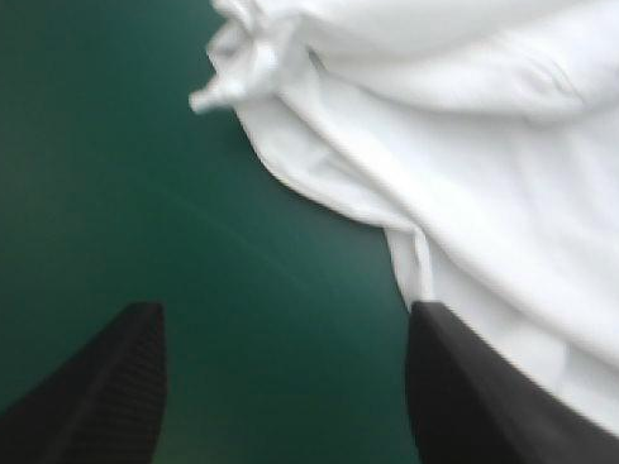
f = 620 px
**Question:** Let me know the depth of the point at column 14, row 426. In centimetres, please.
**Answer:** 7.6 centimeters from the camera.

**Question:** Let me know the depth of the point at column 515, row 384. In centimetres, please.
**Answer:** 9.0 centimeters from the camera.

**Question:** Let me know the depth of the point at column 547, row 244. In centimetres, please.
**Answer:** 28.8 centimeters from the camera.

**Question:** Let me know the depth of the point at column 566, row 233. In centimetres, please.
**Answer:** 28.8 centimeters from the camera.

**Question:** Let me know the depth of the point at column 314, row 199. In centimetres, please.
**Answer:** 30.5 centimeters from the camera.

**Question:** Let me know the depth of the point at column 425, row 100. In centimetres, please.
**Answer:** 30.0 centimeters from the camera.

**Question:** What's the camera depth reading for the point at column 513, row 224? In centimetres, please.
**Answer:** I'd say 29.0 centimeters.

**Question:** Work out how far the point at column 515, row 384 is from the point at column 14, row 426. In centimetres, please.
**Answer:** That's roughly 6.5 centimeters.

